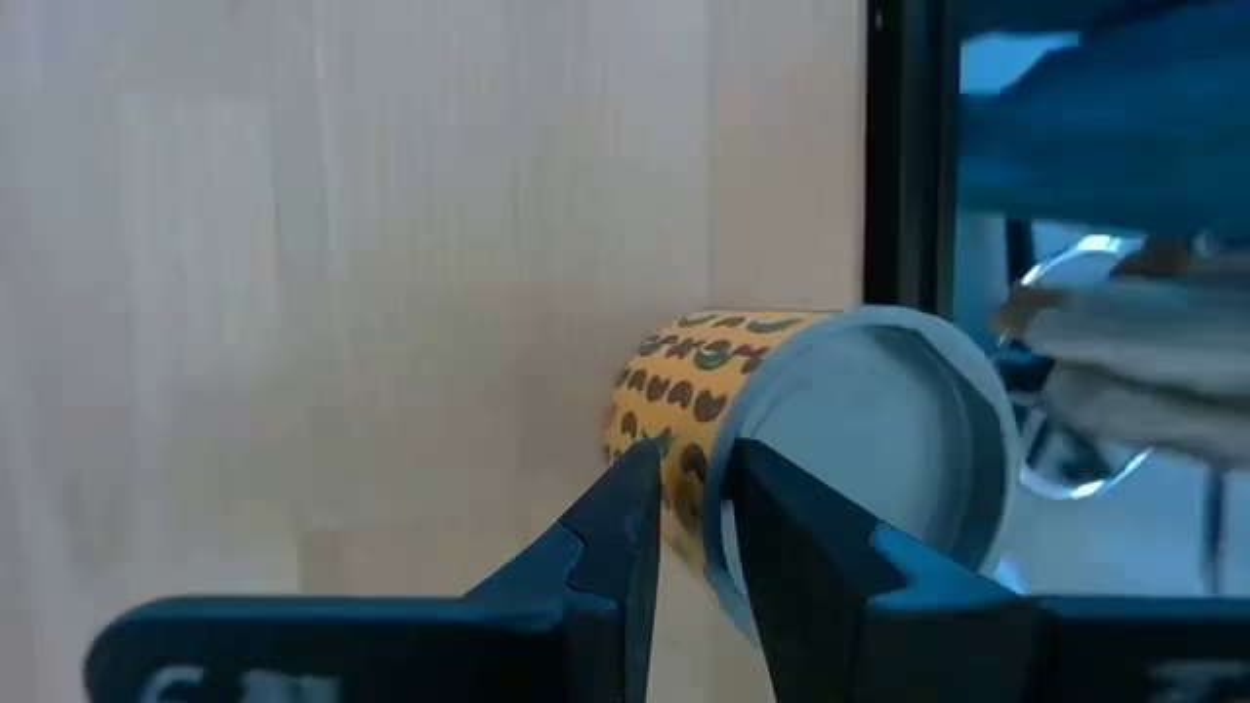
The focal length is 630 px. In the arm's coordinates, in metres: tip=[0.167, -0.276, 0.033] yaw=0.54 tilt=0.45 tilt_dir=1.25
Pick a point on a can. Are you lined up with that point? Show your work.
Can: pixel (862, 389)
Going straight down, the gripper lands at: (689, 468)
Error right in the picture ≈ 0.035 m
Error up in the picture ≈ 0.013 m
Picture right, in the arm's axes = (cos(yaw), sin(yaw)) = (cos(0.54), sin(0.54)) = (0.858, 0.514)
Picture up, in the arm's axes = (-sin(yaw), cos(yaw)) = (-0.514, 0.858)
Move = error right · picture right + error up · picture up = 0.035 · (0.858, 0.514) + 0.013 · (-0.514, 0.858) = (0.023, 0.029) m
Target = tip + move = (0.167, -0.276) + (0.023, 0.029) = (0.190, -0.247) m
Length of the move = √(0.023² + 0.029²) = 0.037 m
Lined up (within 0.02 m)? 0.037 ≥ 0.02, so no
